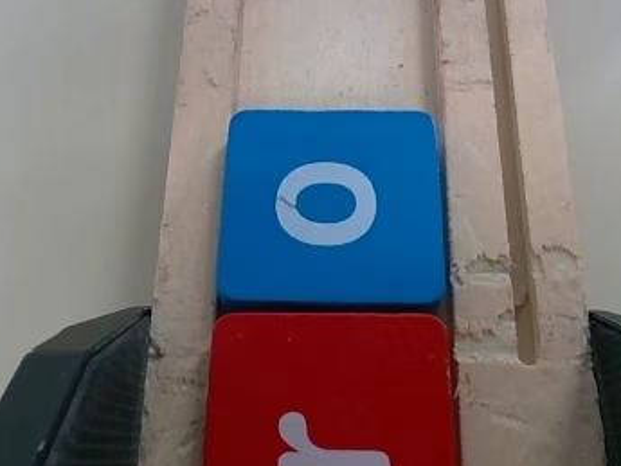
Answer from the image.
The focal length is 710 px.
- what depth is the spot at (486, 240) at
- Approximately 4.1 inches.
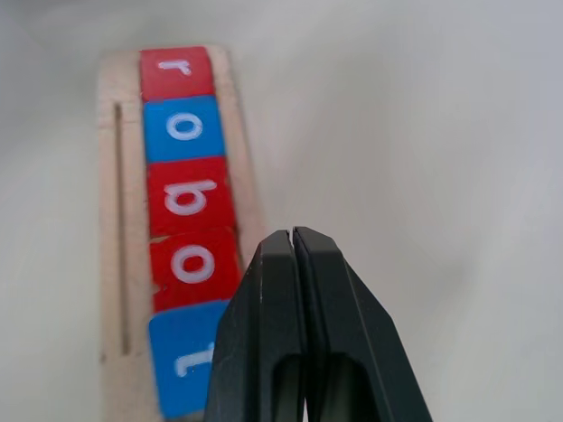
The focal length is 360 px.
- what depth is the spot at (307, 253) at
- Approximately 3.0 inches.
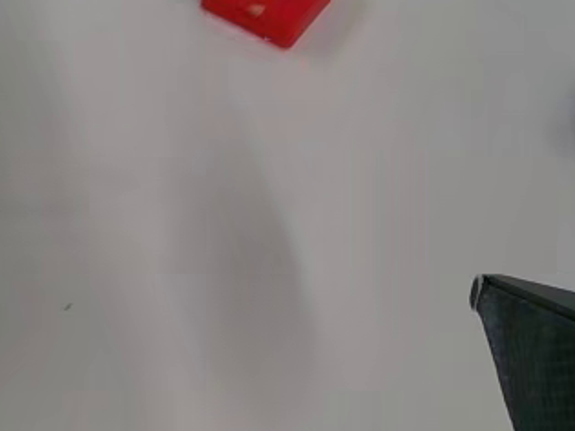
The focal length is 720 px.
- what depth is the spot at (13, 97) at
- Approximately 7.4 inches.
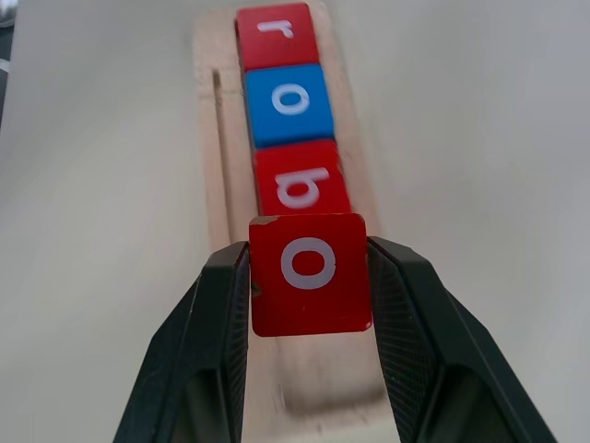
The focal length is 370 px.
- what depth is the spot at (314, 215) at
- Approximately 3.8 inches.
